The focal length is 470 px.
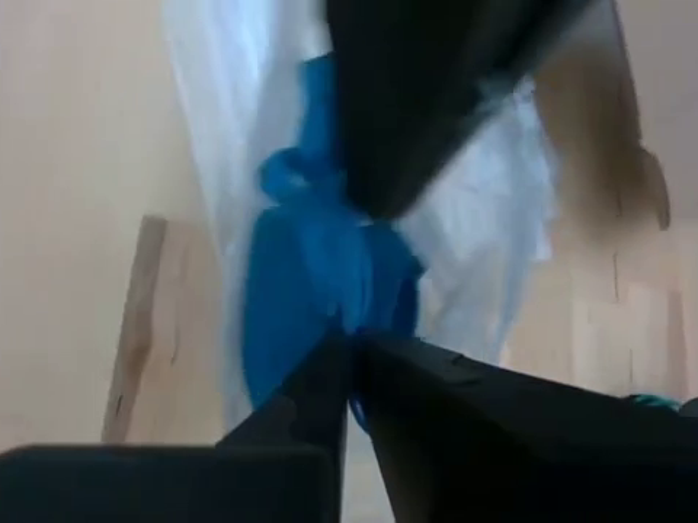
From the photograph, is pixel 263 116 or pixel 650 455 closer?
pixel 650 455

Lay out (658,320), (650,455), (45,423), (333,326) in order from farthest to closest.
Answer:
(658,320), (45,423), (333,326), (650,455)

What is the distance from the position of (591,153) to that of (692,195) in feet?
0.180

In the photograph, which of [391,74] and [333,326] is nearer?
[391,74]

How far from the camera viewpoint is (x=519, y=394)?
0.065 metres

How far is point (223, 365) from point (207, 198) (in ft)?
0.216

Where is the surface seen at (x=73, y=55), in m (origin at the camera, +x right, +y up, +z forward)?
(-0.105, 0.079, 0.170)

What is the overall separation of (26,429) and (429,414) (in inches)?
5.68

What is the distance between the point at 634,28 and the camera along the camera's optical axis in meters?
0.228

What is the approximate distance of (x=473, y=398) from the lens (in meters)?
0.064

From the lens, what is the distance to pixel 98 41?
17.5cm

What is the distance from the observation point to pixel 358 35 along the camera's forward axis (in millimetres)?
79

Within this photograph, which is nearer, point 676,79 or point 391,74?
point 391,74

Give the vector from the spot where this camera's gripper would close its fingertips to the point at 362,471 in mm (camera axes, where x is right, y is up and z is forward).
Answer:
(5, -67, 83)

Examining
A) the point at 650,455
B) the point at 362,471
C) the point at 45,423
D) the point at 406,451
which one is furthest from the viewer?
the point at 362,471

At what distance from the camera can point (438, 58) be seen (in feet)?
0.233

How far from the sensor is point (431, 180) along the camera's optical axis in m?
0.094

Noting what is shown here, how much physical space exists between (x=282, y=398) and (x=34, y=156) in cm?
14.9

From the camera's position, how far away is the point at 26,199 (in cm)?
15.5

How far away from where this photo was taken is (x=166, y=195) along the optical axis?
0.177m

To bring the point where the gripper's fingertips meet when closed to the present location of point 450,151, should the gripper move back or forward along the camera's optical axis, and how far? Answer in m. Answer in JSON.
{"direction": "back", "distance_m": 0.021}

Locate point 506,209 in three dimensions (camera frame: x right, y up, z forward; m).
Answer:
(0.080, 0.026, 0.249)

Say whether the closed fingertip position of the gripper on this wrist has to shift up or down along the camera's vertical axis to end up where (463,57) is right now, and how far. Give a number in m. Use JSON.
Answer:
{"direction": "up", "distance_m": 0.048}

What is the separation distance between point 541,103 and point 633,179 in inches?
3.08

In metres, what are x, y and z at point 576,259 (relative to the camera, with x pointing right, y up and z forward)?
(0.123, 0.001, 0.267)

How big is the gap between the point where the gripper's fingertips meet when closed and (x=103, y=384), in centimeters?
10.1

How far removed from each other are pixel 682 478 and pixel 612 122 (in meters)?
0.312
